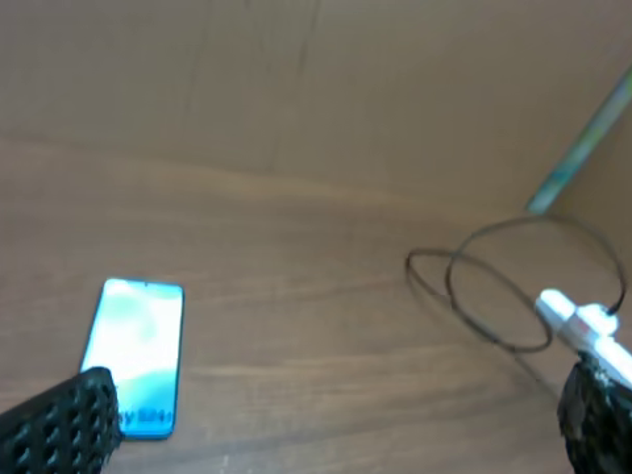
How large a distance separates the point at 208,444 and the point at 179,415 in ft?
0.108

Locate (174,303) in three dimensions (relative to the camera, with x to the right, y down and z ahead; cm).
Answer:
(-13.7, 6.4, 41.6)

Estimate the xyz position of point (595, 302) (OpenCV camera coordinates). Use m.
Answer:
(0.512, 0.119, 0.765)

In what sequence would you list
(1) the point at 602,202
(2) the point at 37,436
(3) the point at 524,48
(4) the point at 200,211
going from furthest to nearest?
(1) the point at 602,202 > (3) the point at 524,48 > (4) the point at 200,211 > (2) the point at 37,436

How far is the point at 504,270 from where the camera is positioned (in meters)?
0.735

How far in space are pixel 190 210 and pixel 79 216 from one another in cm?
12.9

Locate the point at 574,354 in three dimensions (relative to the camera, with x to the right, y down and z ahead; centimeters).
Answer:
(37.3, 17.0, 60.2)

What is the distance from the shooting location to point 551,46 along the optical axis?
767 millimetres

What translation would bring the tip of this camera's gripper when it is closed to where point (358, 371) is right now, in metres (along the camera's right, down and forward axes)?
(0.043, 0.105, 0.345)

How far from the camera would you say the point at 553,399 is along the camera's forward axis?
89 mm

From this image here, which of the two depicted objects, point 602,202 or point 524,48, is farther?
point 602,202

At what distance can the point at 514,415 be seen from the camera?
18.43 inches

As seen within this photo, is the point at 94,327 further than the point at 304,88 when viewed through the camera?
No

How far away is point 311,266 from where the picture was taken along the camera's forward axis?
55.4cm

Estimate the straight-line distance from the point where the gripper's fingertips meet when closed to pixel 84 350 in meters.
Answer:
0.329

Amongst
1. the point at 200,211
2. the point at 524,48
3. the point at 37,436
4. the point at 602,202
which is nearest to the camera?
the point at 37,436

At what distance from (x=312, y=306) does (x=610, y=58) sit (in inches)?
31.98

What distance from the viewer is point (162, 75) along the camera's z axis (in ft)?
1.878

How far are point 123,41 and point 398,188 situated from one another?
0.529m

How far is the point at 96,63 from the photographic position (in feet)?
1.760

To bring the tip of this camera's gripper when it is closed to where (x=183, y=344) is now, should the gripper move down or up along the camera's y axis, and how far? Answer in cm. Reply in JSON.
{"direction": "down", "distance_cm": 6.4}

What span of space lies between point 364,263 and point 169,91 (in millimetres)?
357

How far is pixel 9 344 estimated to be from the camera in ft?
1.111

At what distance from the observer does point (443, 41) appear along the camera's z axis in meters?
0.686

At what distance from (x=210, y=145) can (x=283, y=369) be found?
1.255 feet

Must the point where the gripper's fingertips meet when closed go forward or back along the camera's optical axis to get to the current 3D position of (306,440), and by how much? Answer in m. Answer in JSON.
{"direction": "forward", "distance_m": 0.265}

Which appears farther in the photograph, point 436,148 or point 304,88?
point 436,148
